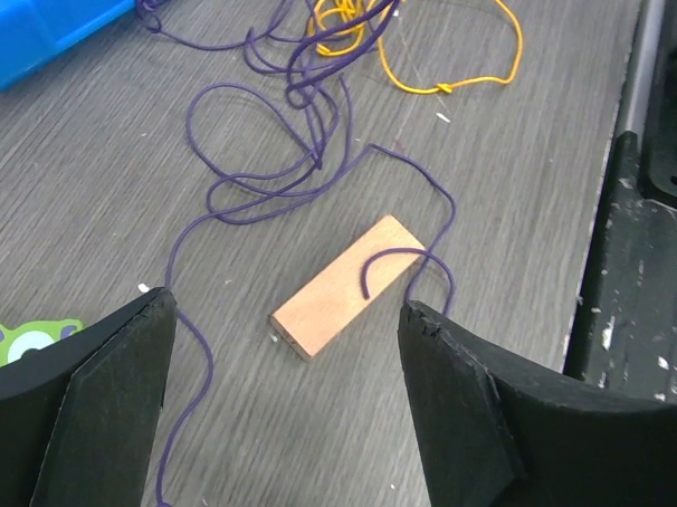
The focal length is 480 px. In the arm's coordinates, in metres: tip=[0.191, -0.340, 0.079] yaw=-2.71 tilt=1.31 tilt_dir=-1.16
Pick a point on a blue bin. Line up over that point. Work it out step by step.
Blue bin: pixel (11, 24)
Going straight down, the gripper lands at: (273, 359)
Gap right in the image ≈ -0.117 m
Gap up in the image ≈ 0.128 m
Image right, in the arm's axes = (cos(yaw), sin(yaw)) = (cos(-2.71), sin(-2.71)) = (-0.908, -0.418)
Image up, in the arm's axes = (-sin(yaw), cos(yaw)) = (0.418, -0.908)
Move = gap right × image right + gap up × image up = -0.117 × (-0.908, -0.418) + 0.128 × (0.418, -0.908) = (0.160, -0.067) m
Goal = tip + move = (0.191, -0.340) + (0.160, -0.067) = (0.351, -0.407) m
Distance to move = √(0.160² + (-0.067)²) = 0.173 m
Already lined up (within 0.02 m)? 0.173 ≥ 0.02, so no
